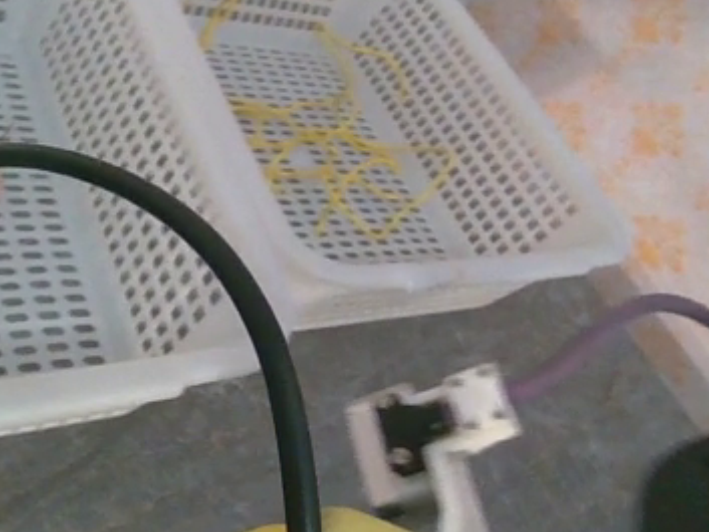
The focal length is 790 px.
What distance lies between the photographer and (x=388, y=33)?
646 millimetres

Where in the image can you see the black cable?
[274, 364]

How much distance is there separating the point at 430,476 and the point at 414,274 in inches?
6.09

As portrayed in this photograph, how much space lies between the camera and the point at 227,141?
379 mm

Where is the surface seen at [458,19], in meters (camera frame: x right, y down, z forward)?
(0.079, -0.187, 0.602)

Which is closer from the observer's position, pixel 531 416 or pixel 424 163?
pixel 531 416

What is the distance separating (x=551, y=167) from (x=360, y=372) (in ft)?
0.639

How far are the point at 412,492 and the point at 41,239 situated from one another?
267mm

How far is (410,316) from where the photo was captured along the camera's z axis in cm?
52.4

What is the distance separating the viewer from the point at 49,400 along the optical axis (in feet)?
0.832

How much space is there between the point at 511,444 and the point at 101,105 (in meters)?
0.317

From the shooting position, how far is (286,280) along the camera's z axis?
360 mm

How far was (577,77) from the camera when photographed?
718 mm

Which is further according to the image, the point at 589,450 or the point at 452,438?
the point at 589,450

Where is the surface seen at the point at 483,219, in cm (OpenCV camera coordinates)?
(9.2, -3.3, 57.5)

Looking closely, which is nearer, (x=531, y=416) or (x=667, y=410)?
(x=531, y=416)

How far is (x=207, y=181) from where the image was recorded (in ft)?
1.199

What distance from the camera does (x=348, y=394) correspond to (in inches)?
17.98
